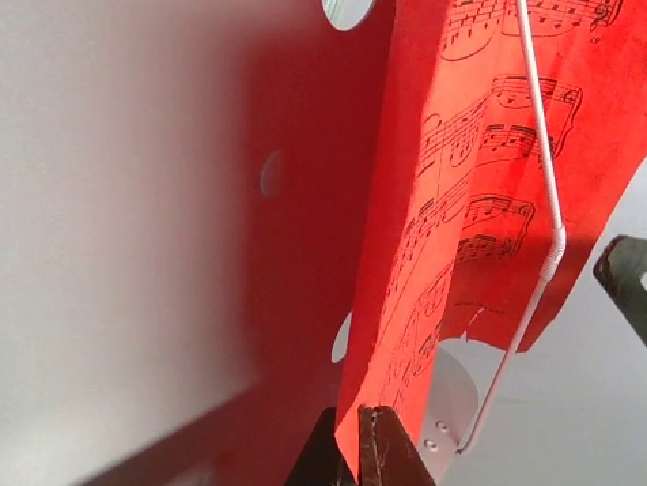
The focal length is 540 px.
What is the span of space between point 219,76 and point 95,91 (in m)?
0.020

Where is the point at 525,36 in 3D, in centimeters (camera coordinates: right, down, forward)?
(6.0, -6.1, 15.4)

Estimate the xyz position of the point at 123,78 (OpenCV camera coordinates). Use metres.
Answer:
(-0.024, -0.020, 0.066)

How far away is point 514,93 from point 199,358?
12.7 centimetres

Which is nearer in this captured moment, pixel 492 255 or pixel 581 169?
pixel 581 169

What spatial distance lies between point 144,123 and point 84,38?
0.013m

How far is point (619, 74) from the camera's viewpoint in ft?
0.524

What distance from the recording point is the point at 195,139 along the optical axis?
0.080 metres

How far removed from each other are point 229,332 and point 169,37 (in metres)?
0.055

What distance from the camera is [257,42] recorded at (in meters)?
0.084

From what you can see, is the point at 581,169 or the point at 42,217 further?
the point at 581,169

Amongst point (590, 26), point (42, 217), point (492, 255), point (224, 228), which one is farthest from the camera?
point (492, 255)

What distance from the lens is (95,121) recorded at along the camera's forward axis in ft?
0.214

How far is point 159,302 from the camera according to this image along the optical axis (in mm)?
84

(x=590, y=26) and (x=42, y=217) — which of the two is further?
(x=590, y=26)

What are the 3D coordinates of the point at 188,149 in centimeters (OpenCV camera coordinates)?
(-2.0, -1.4, 7.9)

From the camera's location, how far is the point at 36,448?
7.3 centimetres

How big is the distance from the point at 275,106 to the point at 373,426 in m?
0.055

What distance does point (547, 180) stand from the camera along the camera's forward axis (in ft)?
0.574

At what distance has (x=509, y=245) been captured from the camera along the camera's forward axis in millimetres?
206

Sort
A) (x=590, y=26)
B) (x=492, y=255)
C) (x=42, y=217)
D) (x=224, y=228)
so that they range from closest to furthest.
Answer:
(x=42, y=217) → (x=224, y=228) → (x=590, y=26) → (x=492, y=255)

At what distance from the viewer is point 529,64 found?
15.7 centimetres

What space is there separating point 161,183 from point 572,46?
0.139 m
